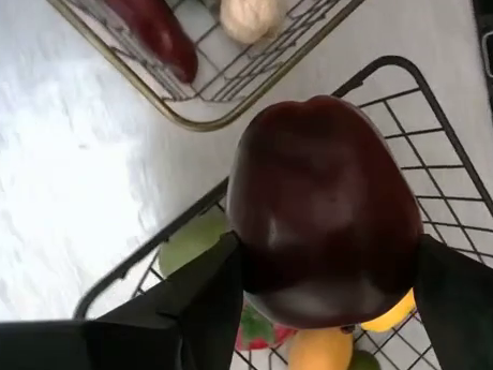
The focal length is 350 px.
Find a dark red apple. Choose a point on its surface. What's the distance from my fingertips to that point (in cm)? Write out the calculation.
Where the fingertips would meet: pixel (328, 253), depth ≈ 11.0 cm
Dark red apple: pixel (325, 217), depth ≈ 8.9 cm
Forward = object depth - fingertip depth = 8.9 - 11.0 = -2.1 cm
Right of the fingertips ≈ -0.3 cm
Down from the fingertips ≈ -1.3 cm
Total distance = sqrt(forward^2 + right^2 + down^2) = sqrt((-2.1)^2 + (-0.3)^2 + (-1.3)^2) = 2.5 cm
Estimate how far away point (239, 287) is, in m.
0.090
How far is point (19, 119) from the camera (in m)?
0.243
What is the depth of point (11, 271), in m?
0.251
